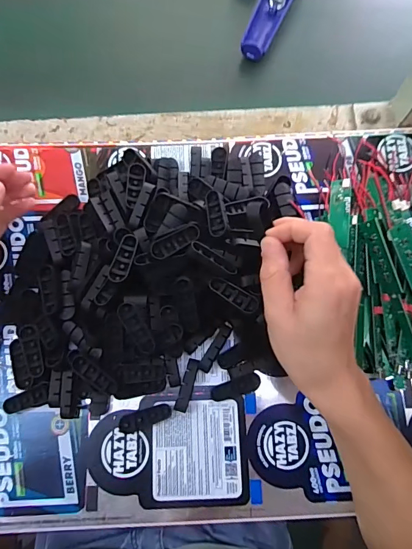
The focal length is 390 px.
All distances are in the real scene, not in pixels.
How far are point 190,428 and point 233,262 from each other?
15.8cm

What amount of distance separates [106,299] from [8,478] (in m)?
0.184

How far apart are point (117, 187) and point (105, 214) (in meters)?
0.030

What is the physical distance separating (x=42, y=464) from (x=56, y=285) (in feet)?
0.535

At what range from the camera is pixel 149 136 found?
446mm

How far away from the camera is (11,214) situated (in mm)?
398

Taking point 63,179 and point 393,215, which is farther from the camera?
point 63,179

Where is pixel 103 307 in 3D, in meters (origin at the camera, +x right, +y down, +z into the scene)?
(-0.092, 0.029, 0.351)

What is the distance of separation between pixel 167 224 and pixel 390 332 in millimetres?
226

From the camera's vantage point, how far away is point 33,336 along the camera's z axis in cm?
36.9

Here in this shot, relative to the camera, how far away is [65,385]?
1.178 feet

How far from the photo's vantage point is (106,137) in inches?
17.57

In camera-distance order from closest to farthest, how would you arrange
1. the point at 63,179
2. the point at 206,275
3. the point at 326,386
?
1. the point at 326,386
2. the point at 206,275
3. the point at 63,179

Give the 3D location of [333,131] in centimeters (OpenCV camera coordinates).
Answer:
(14.2, -16.0, 43.8)

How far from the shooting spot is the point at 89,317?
35.0 centimetres

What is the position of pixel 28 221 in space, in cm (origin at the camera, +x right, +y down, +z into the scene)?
(-18.8, -5.6, 41.6)

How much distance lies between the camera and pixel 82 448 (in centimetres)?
36.1

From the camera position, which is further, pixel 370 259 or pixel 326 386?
pixel 370 259

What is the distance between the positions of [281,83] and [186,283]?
54.6cm

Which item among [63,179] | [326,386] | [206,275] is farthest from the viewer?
[63,179]

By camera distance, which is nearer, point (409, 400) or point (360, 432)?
point (360, 432)

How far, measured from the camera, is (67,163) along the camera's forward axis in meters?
0.425

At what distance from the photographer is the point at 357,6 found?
0.631 meters
